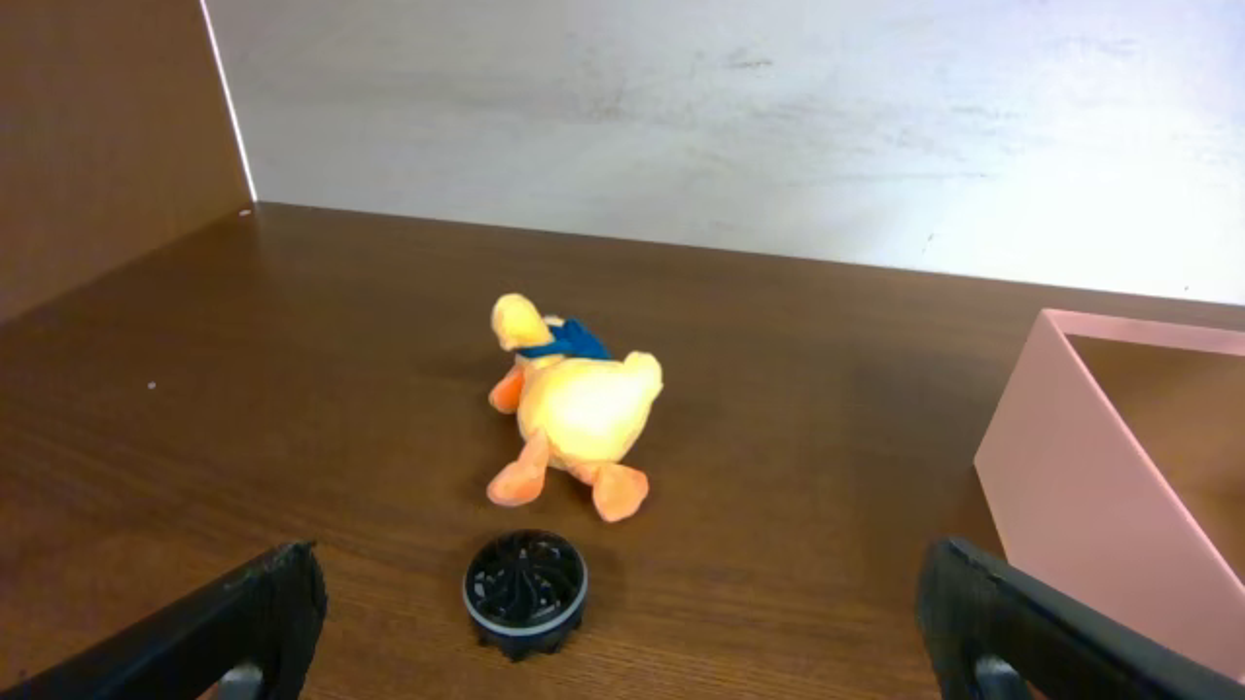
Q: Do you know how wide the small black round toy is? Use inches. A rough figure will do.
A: 2 inches
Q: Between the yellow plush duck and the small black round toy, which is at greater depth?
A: the yellow plush duck
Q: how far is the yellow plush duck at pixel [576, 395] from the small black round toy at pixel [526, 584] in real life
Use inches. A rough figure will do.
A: 4 inches
